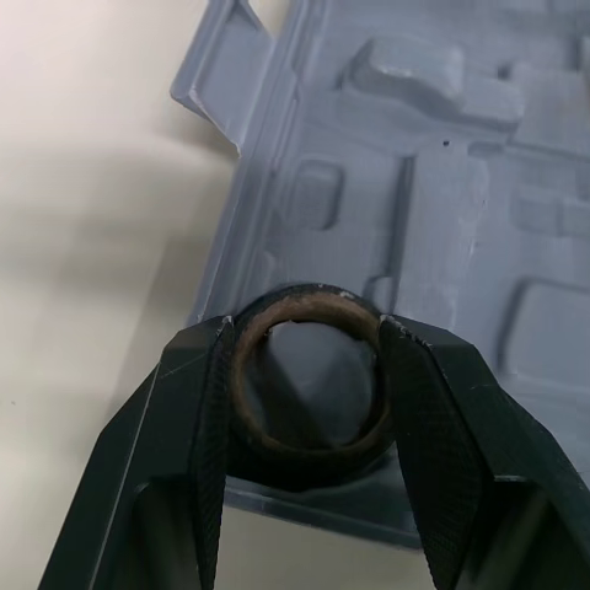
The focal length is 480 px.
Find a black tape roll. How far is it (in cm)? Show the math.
Pixel: (295, 467)
Edge pixels: (297, 285), (318, 486)
Size in pixels = √((318 - 297)² + (486 - 285)²) = 202 px
True size ≈ 4.2 cm
Distance = focal length × true size / size in pixels = 480 × 4.2 / 202 = 10.0 cm
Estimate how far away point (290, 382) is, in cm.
10.4
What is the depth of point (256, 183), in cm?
12.2
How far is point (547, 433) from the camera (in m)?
0.06
